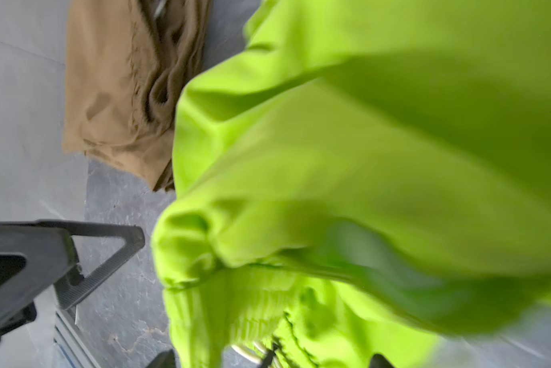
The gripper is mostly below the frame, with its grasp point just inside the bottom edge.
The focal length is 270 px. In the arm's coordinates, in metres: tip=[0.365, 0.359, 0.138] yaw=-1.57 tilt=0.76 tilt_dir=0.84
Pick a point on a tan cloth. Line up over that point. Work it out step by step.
Tan cloth: pixel (134, 57)
Spot straight below the gripper: (345, 304)
Gap right in the picture: about -0.240 m
Gap up in the picture: about 0.212 m
Picture right, in the arm's axes = (cos(yaw), sin(yaw)) = (cos(-1.57), sin(-1.57)) = (0.001, -1.000)
Picture up, in the arm's axes = (-sin(yaw), cos(yaw)) = (1.000, 0.001)
Move = gap right * picture right + gap up * picture up = -0.240 * (0.001, -1.000) + 0.212 * (1.000, 0.001) = (0.212, 0.240) m
New position = tip + move = (0.365, 0.359) + (0.212, 0.240) = (0.577, 0.599) m
Distance to move = sqrt(0.212^2 + 0.240^2) = 0.320 m
Already lined up (within 0.02 m)? 0.320 >= 0.02, so no
